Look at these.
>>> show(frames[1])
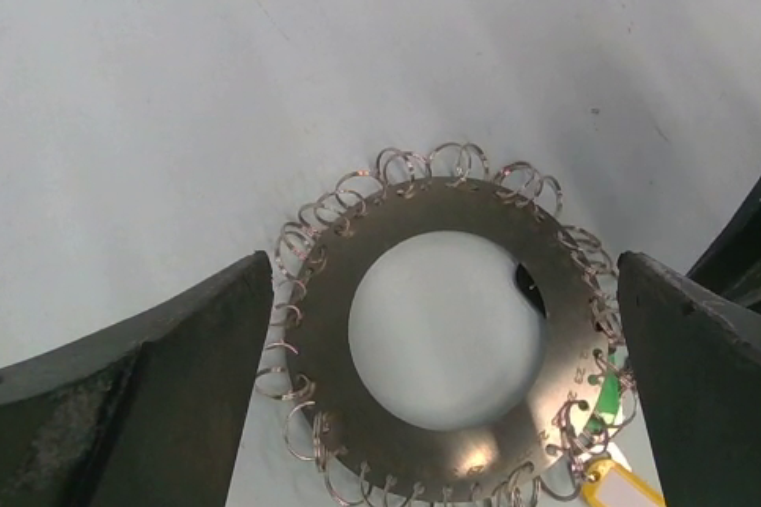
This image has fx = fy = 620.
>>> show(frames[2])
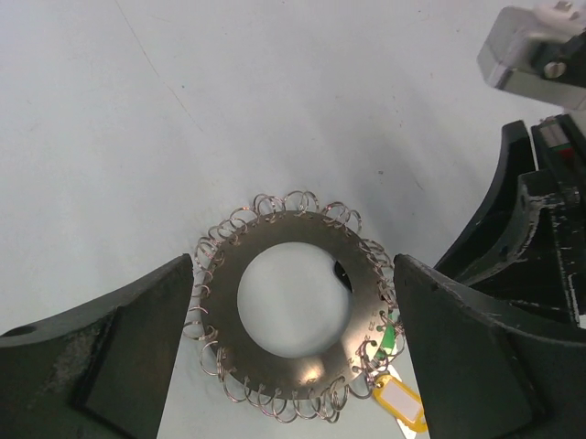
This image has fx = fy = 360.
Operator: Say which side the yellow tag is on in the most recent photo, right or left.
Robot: right
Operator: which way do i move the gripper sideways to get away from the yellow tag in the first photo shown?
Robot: left
